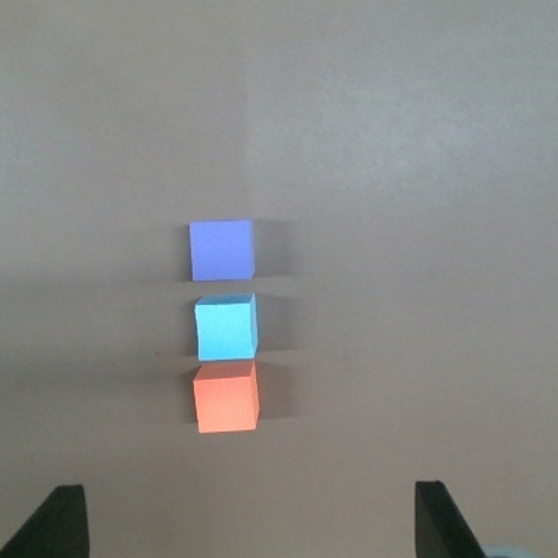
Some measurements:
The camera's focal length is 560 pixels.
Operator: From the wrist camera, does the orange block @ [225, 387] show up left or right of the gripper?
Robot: The orange block @ [225, 387]? left.
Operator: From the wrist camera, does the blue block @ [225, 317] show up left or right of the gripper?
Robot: The blue block @ [225, 317]? left.
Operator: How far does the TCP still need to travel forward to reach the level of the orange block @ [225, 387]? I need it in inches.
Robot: Estimated 16.6 inches.
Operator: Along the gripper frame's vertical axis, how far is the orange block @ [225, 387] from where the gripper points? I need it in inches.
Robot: Shift 3.7 inches down.
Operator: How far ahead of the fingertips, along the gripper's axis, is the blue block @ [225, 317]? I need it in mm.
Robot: Roughly 416 millimeters.
